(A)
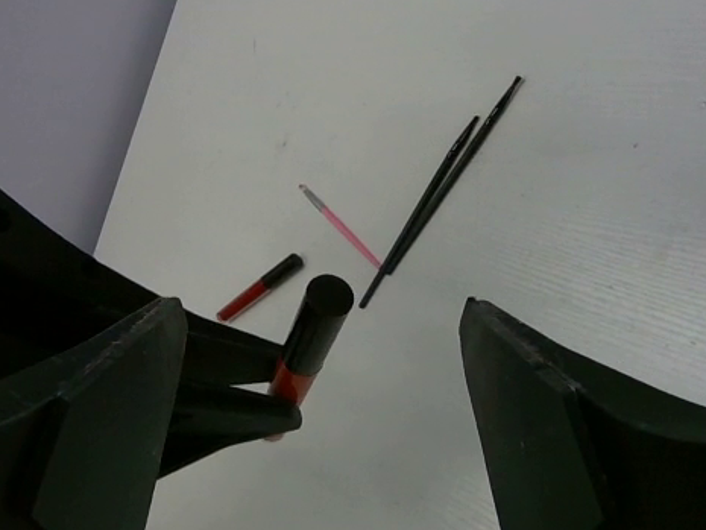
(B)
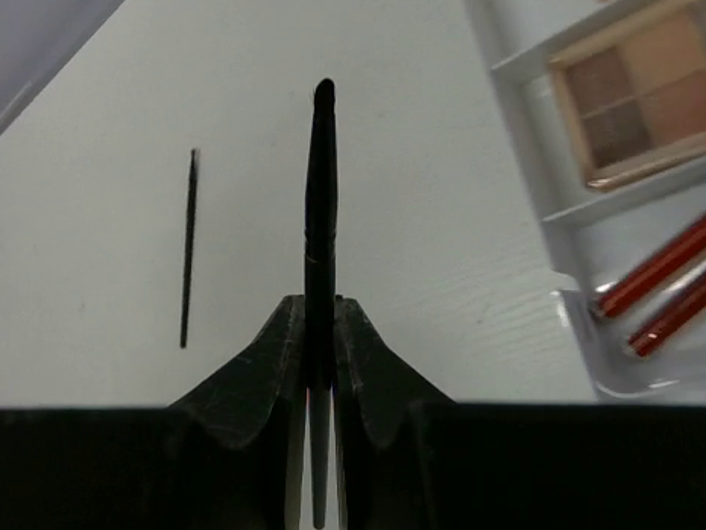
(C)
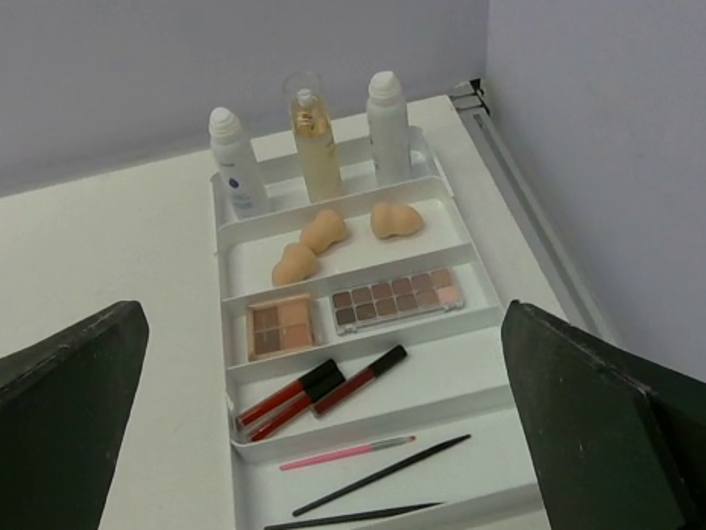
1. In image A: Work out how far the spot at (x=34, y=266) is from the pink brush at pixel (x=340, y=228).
It's about 319 mm.
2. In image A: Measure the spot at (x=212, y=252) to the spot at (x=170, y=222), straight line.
88 mm
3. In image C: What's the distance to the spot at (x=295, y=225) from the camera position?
685 mm, roughly.
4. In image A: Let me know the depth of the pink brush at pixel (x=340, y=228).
Approximately 478 mm.
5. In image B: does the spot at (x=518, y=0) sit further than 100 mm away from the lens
yes
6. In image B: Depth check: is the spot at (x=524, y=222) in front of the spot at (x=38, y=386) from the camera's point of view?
yes
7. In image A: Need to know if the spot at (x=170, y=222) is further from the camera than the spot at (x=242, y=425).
yes
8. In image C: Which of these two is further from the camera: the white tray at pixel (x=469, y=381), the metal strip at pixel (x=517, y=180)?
The metal strip, by depth.
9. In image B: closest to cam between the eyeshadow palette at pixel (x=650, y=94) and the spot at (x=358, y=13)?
The eyeshadow palette at pixel (x=650, y=94) is closer.
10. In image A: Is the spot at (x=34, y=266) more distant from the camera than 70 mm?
yes
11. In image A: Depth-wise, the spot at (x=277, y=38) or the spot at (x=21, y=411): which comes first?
Looks like the spot at (x=21, y=411).
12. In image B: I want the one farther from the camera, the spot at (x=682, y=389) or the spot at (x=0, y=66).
That's the spot at (x=0, y=66).
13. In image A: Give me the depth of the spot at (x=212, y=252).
Estimated at 579 mm.
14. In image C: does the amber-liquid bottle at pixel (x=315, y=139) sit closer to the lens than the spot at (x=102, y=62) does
yes
